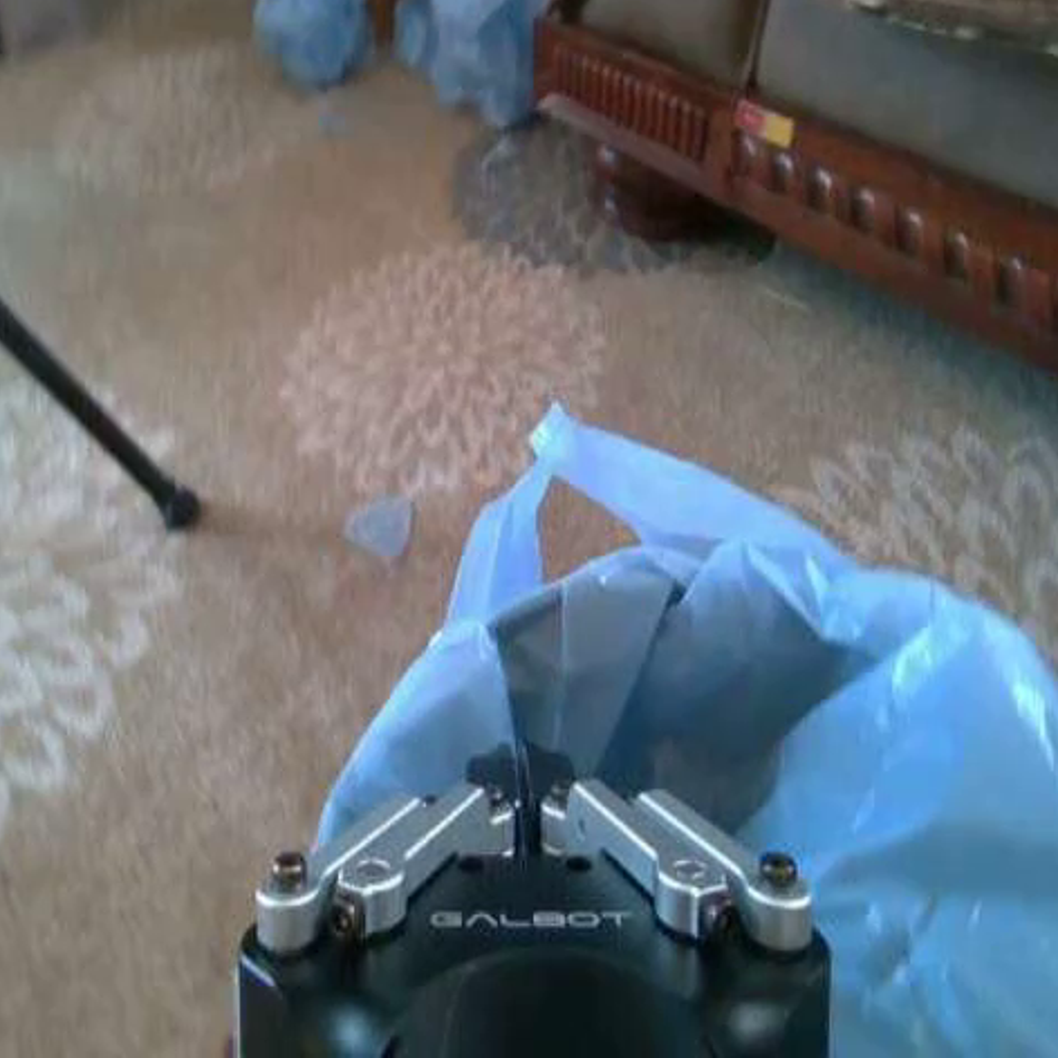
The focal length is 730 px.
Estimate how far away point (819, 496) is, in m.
0.619
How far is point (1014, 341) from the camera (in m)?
0.575
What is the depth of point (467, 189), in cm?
94.6
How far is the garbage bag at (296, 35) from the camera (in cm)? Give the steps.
Physical size ≈ 18.0 cm
Endpoints: (256, 35), (370, 35)
Apparent size = 370 - 256 = 114 px
Depth = focal length * physical size / apparent size = 730 * 18.0 / 114 = 115.3 cm
